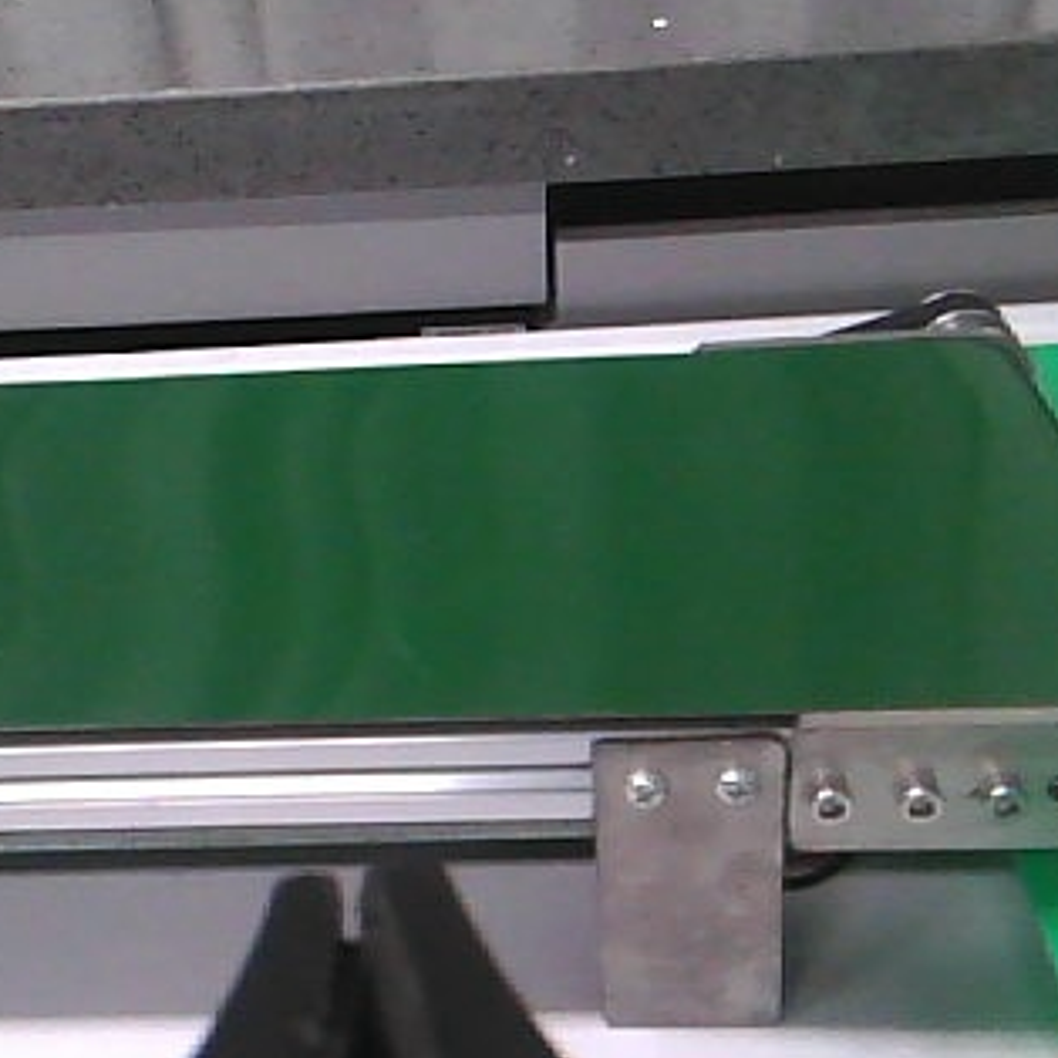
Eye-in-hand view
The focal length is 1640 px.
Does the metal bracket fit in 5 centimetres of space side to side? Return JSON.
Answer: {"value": true}
